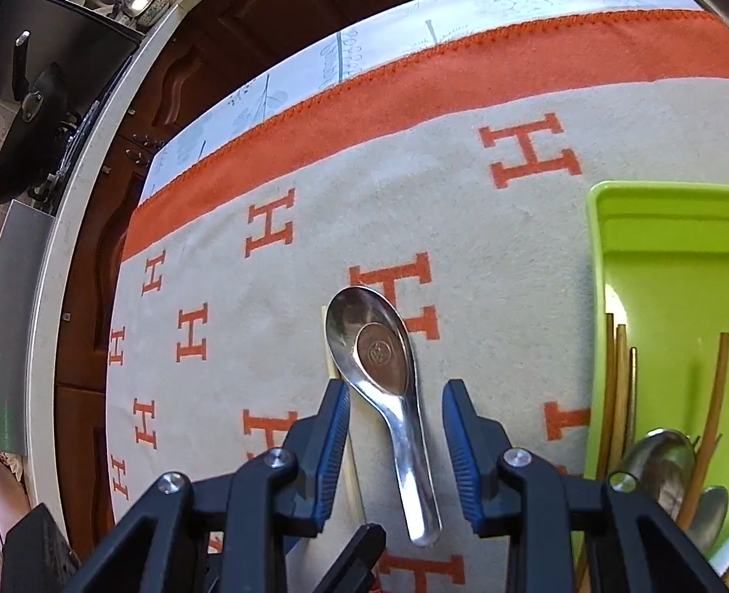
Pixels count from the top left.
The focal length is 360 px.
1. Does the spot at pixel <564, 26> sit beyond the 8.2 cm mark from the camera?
Yes.
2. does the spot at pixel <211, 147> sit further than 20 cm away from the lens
Yes.
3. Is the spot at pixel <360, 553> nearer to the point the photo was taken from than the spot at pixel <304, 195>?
Yes.
